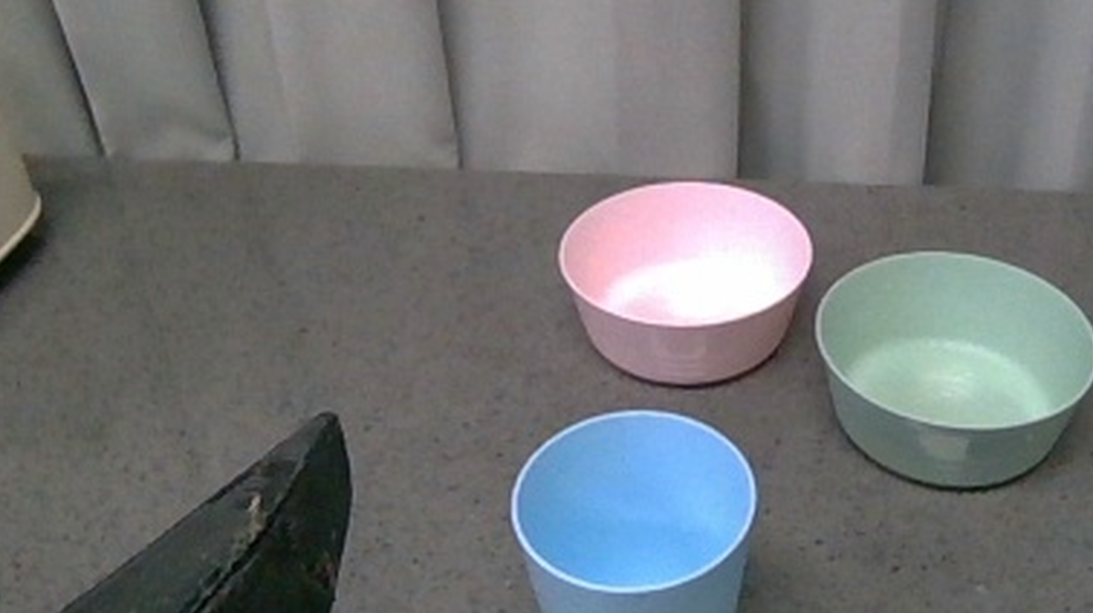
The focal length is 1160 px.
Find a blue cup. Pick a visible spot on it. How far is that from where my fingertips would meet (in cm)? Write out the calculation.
Where the fingertips would meet: at (794, 446), depth ≈ 10.0 cm
Blue cup: at (634, 504), depth ≈ 41.3 cm
Ahead = object depth − fingertip depth = 41.3 − 10.0 = 31.3 cm
Right of the fingertips ≈ -3.3 cm
Down from the fingertips ≈ 9.1 cm
Total distance = √(ahead² + right² + down²) = √(31.3² + (-3.3)² + 9.1²) = 32.8 cm
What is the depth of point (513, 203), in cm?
67.8
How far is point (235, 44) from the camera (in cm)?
69.2
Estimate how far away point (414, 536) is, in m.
0.46
